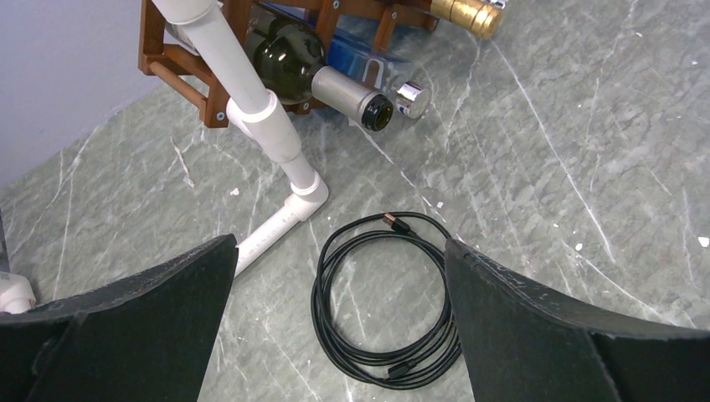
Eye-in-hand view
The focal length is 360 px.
How far away from the viewer does pixel (234,219) sit? No need to be exact. Say it as you would aloud.
forty-five centimetres
I want to know how far pixel (408,175) is from the camera. No need to be exact. Say it as you would aloud.
forty-three centimetres
What distance is pixel (295,358) from the camera at? No need to be exact. Say it as you would aloud.
thirty-seven centimetres
Quick one: depth of pixel (54,384)? No need to be exact. Say it as you would aloud.
six centimetres
Quick one: pixel (79,371) or pixel (636,274), which is farther out from the camera?
pixel (636,274)
How far off is pixel (90,134) from whoever took this picture? No need to be exact. Say it as you would aloud.
fifty-eight centimetres
Q: distance between pixel (408,175) and pixel (79,371)? No need to be exact. Say it as you would aloud.
thirty-nine centimetres
